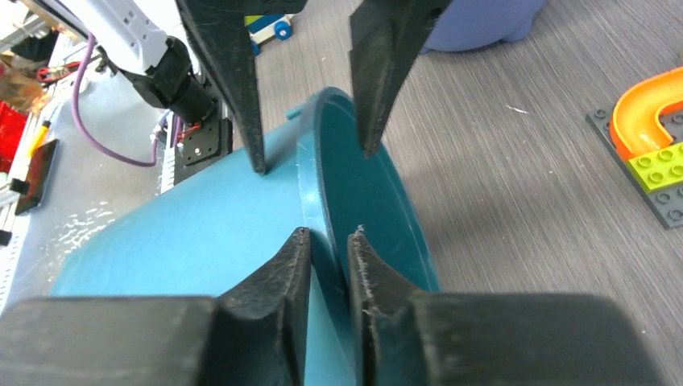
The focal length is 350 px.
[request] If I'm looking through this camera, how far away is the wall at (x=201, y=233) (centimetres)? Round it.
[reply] ~17 centimetres.
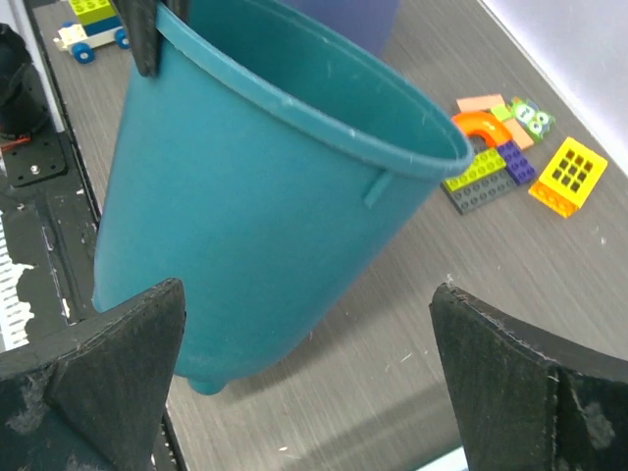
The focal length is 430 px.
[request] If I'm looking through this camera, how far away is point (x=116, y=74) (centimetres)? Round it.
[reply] ~63 centimetres.
